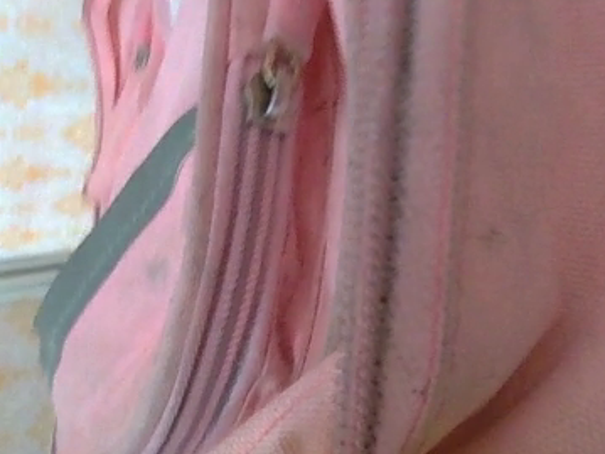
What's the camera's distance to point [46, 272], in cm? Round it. 85cm
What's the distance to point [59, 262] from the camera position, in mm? 861mm
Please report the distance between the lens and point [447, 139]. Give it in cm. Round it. 8cm
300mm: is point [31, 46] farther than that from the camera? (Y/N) Y
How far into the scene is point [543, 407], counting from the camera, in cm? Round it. 9cm
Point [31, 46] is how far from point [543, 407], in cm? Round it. 52cm
